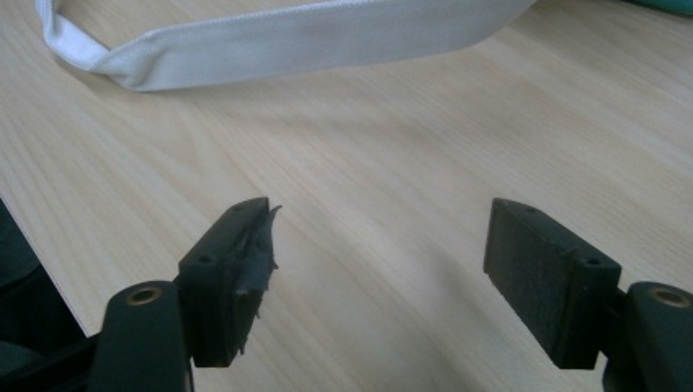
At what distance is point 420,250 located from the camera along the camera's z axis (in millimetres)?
129

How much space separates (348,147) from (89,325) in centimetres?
10.5

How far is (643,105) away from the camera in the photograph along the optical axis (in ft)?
0.504

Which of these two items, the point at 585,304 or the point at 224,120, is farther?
the point at 224,120

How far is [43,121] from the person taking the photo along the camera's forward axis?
0.154 metres

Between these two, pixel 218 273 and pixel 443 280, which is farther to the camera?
pixel 443 280

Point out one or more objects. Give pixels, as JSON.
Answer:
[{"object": "strap", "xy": [278, 41]}]

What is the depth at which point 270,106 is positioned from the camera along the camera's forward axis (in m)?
0.156

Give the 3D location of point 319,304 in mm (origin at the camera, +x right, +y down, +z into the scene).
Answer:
(-9, 37, 122)

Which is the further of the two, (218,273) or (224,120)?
(224,120)

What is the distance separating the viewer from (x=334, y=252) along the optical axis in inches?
5.08

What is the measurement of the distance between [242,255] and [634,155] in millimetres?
158

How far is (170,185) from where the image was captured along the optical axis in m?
0.141

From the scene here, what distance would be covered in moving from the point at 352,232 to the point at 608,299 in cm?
8.1

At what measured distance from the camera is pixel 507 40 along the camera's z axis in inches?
6.70

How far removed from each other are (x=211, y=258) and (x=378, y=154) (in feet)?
0.300

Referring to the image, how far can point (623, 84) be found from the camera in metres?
0.158

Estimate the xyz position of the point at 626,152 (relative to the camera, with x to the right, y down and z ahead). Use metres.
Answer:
(0.116, -0.018, 0.144)
